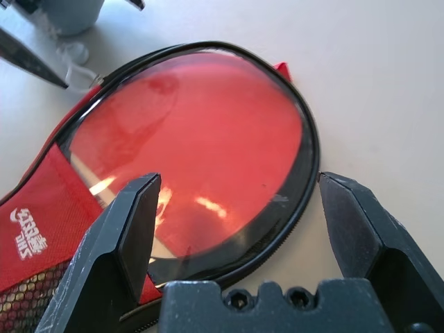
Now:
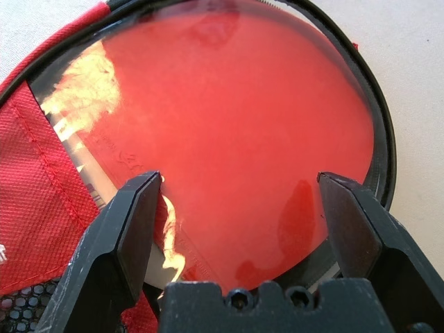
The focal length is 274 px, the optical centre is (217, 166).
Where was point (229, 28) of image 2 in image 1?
[178, 79]
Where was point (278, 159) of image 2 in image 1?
[222, 159]
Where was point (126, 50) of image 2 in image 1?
[109, 107]
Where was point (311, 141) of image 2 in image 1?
[245, 142]
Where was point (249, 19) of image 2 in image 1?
[191, 69]
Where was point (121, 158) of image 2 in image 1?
[114, 178]
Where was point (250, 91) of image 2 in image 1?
[198, 118]
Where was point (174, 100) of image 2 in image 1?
[145, 134]
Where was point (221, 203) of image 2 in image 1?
[186, 196]
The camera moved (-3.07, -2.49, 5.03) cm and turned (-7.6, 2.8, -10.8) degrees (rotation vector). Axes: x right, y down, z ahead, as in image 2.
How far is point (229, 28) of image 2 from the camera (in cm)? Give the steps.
Same point in image 1: (178, 79)
Lens distortion: small
Without the rotation = (178, 79) rotated by (7.6, -2.8, 10.8) degrees = (183, 29)
Shift in x = 183 - 229 = -46 px
Pixels from centre = 183 - 217 = -34 px
Depth = (focal length * move right - pixels from centre * move ahead) / shift = (274 * (-3.07) - (-34) * 5.03) / (-46) = (-841.18 - (-171.02)) / (-46) = -670.16 / (-46) = 14.6 cm
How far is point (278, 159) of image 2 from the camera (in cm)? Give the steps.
Same point in image 1: (222, 159)
Lens distortion: small
Without the rotation = (222, 159) rotated by (7.6, -2.8, 10.8) degrees = (213, 122)
Shift in x = 213 - 278 = -65 px
Pixels from centre = 213 - 217 = -4 px
Depth = (focal length * move right - pixels from centre * move ahead) / shift = (274 * (-3.07) - (-4) * 5.03) / (-65) = (-841.18 - (-20.12)) / (-65) = -821.06 / (-65) = 12.6 cm
